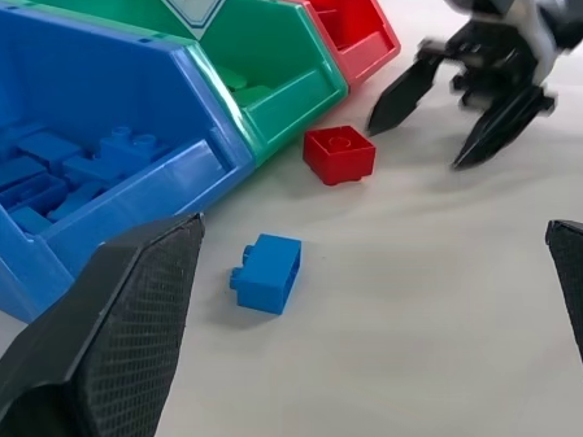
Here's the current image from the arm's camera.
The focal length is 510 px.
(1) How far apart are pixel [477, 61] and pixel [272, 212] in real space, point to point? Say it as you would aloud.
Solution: Seven inches.
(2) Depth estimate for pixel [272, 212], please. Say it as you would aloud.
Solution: Eleven inches.
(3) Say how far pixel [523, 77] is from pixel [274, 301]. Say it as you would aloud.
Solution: Nine inches.
